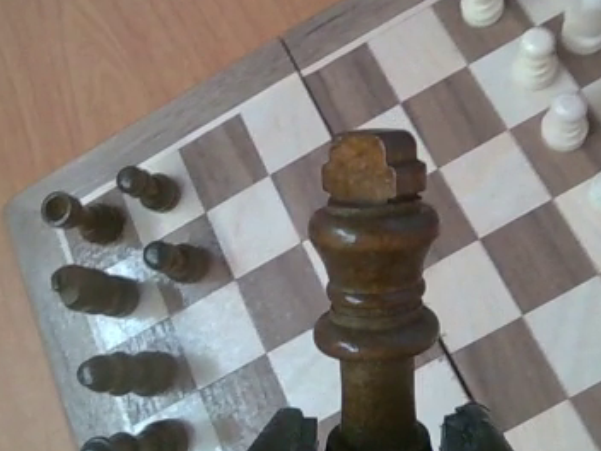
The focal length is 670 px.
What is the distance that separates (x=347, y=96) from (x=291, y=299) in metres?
0.082

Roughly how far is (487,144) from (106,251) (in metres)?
0.158

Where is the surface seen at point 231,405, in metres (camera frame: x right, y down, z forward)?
(-0.025, 0.066, 0.251)

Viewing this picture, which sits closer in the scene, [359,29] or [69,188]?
[359,29]

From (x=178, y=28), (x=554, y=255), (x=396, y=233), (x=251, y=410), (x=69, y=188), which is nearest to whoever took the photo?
(x=396, y=233)

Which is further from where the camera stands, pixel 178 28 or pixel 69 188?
pixel 178 28

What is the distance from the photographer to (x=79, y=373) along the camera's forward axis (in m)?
0.226

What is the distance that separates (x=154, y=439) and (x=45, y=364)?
93mm

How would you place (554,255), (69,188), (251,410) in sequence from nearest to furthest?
1. (554,255)
2. (251,410)
3. (69,188)

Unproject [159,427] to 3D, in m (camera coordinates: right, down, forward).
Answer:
(-0.049, 0.072, 0.246)

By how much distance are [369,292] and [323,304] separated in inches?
6.56

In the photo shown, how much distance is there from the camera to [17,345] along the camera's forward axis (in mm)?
314

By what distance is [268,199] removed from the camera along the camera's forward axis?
263 millimetres

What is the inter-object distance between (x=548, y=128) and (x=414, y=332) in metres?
0.170

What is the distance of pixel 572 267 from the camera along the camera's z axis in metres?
0.222

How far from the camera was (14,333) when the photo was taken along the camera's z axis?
1.036 ft

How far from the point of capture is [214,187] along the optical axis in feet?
0.892

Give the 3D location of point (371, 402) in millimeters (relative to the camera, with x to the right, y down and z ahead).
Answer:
(9, 22, 83)

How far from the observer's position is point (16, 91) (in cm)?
34.7

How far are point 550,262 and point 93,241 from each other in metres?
0.178

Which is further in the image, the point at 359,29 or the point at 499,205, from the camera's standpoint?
the point at 359,29

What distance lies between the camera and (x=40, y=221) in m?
0.295

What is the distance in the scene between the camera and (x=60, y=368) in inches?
10.91
